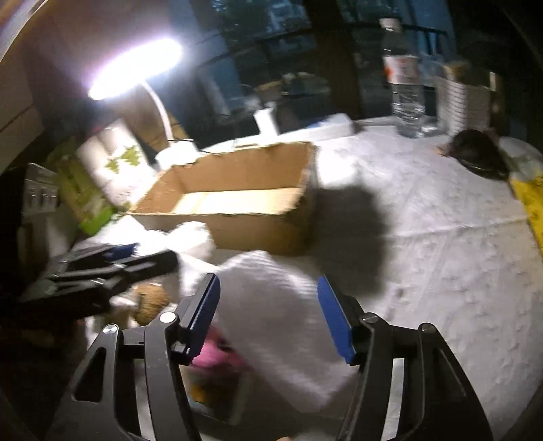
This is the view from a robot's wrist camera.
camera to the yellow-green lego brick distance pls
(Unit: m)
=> can't see any yellow-green lego brick
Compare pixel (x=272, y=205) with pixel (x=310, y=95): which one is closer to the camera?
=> pixel (x=272, y=205)
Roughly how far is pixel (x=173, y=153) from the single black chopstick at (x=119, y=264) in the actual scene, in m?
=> no single black chopstick in this image
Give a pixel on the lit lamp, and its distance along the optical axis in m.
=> (x=136, y=67), 0.204 metres
